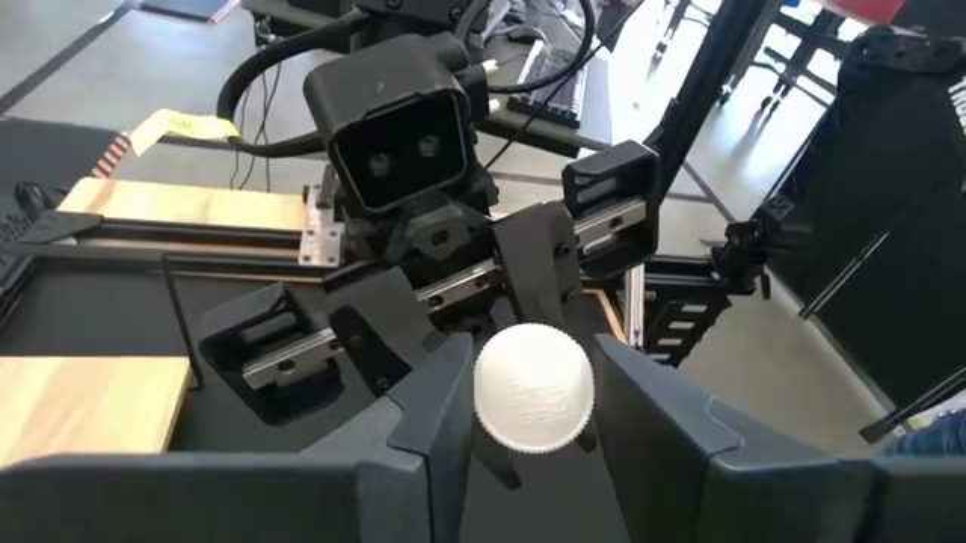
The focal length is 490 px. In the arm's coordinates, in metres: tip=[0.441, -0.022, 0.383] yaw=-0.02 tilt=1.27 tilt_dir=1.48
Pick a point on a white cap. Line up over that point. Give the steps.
White cap: at (532, 386)
Where the gripper would land: (531, 361)
Gap right in the picture ≈ -0.003 m
Gap up in the picture ≈ -0.013 m
Picture right, in the arm's axes = (cos(yaw), sin(yaw)) = (cos(-0.02), sin(-0.02)) = (1.000, -0.020)
Picture up, in the arm's axes = (-sin(yaw), cos(yaw)) = (0.020, 1.000)
Move = gap right × picture right + gap up × picture up = -0.003 × (1.000, -0.020) + (-0.013) × (0.020, 1.000) = (-0.003, -0.013) m
Goal = tip + move = (0.441, -0.022) + (-0.003, -0.013) = (0.438, -0.035) m
Distance to move = √((-0.003)² + (-0.013)²) = 0.013 m
Lined up already (within 0.02 m)? 0.013 < 0.02, so yes
